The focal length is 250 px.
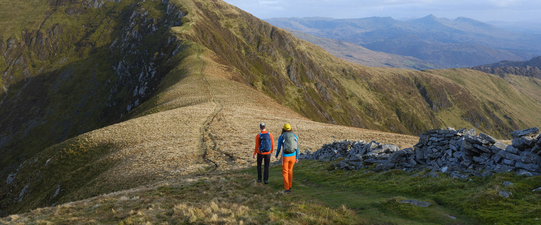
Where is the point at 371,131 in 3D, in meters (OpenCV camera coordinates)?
(17.11, 3.18, 42.62)

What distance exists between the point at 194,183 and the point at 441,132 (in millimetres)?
15429

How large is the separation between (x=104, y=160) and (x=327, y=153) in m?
23.8

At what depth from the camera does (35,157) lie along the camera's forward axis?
1404 inches

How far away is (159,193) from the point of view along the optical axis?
47.3ft

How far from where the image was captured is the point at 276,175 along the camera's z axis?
57.8 ft

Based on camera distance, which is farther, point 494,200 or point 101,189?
point 101,189

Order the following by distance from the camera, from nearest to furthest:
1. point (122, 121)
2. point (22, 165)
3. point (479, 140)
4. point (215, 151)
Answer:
point (479, 140) → point (215, 151) → point (22, 165) → point (122, 121)

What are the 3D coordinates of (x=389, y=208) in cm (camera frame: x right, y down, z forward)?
(436, 351, 925)

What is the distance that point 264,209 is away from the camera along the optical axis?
9.95 meters

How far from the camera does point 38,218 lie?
11695mm

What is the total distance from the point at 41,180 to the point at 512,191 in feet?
140

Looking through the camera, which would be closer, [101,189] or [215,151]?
[101,189]

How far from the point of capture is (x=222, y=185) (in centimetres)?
1491

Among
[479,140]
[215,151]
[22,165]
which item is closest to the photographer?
[479,140]

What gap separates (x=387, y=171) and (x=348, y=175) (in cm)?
218

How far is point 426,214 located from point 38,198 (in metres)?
36.3

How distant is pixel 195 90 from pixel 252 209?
49650 millimetres

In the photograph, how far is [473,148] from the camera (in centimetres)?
1293

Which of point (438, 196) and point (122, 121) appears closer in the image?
point (438, 196)

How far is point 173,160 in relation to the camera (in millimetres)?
25094

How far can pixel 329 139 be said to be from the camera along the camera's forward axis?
3353cm

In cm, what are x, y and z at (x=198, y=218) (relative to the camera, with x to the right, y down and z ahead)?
(-260, 383, 915)
